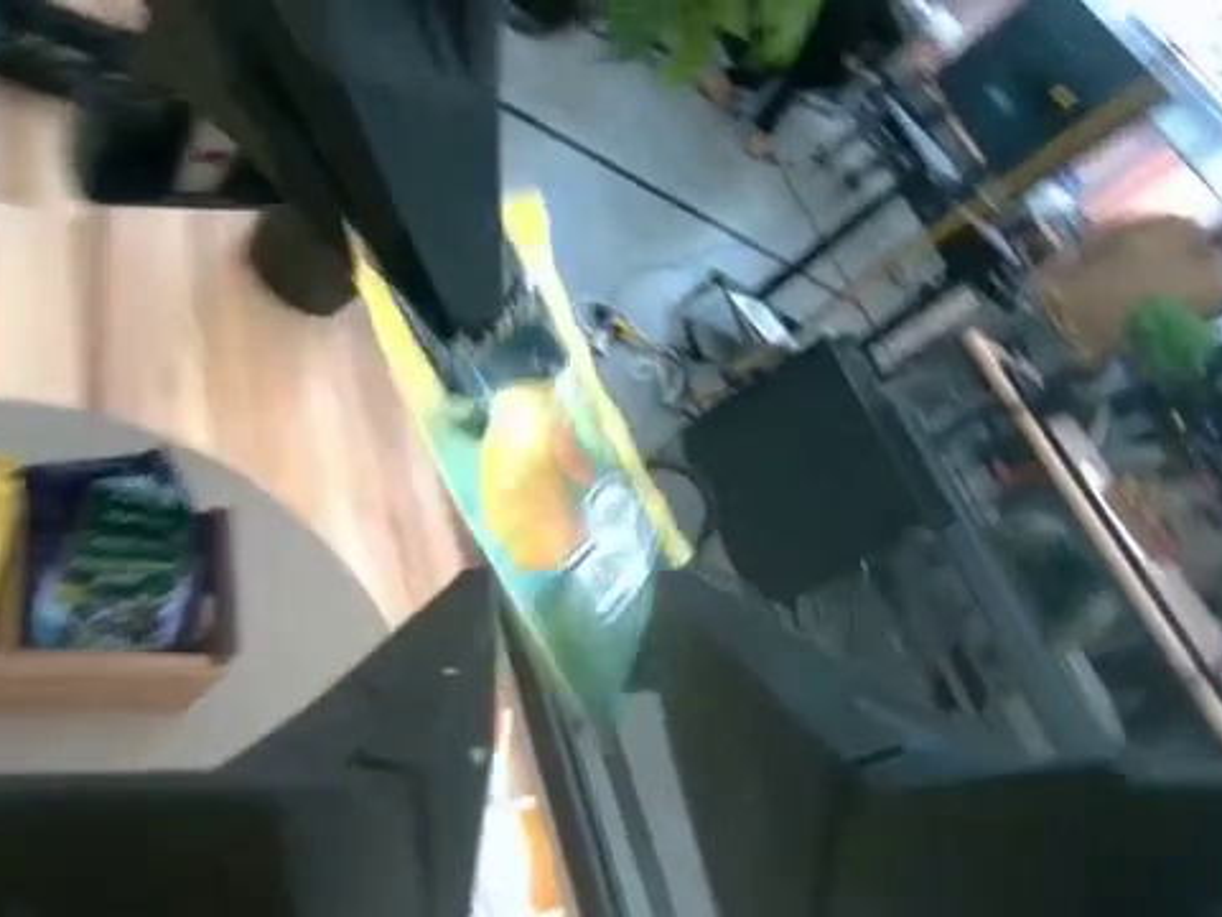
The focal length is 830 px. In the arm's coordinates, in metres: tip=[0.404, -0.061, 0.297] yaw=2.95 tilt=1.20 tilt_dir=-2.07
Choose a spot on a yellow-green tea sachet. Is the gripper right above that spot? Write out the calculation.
Yellow-green tea sachet: at (553, 497)
Where the gripper would land: (546, 630)
Offset right in the picture ≈ -0.003 m
Offset up in the picture ≈ 0.019 m
Picture right, in the arm's axes = (cos(yaw), sin(yaw)) = (cos(2.95), sin(2.95)) = (-0.982, 0.190)
Picture up, in the arm's axes = (-sin(yaw), cos(yaw)) = (-0.190, -0.982)
Move = offset right · picture right + offset up · picture up = -0.003 · (-0.982, 0.190) + 0.019 · (-0.190, -0.982) = (-0.001, -0.019) m
Goal = tip + move = (0.404, -0.061) + (-0.001, -0.019) = (0.403, -0.080) m
Distance to move = √((-0.001)² + (-0.019)²) = 0.019 m
Lined up (within 0.02 m)? 0.019 < 0.02, so yes
